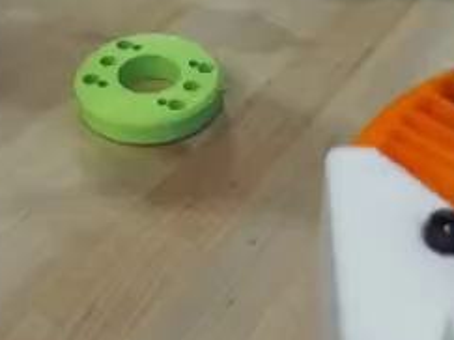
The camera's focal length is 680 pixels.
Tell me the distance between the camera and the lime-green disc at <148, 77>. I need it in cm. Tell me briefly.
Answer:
It's 43.9 cm away.
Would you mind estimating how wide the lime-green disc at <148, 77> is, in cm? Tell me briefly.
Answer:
Something like 8.5 cm.
